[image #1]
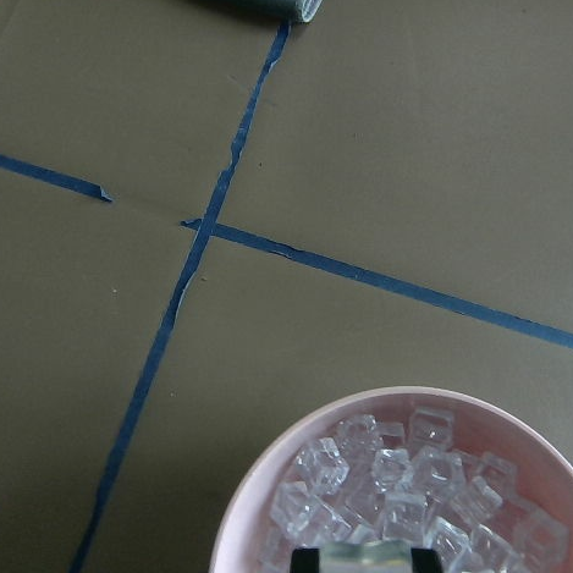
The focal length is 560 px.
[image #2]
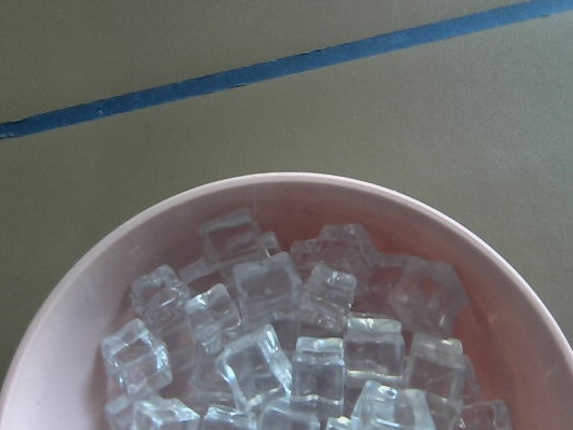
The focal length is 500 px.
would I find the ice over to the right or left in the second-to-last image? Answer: right
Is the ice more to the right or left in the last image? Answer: left
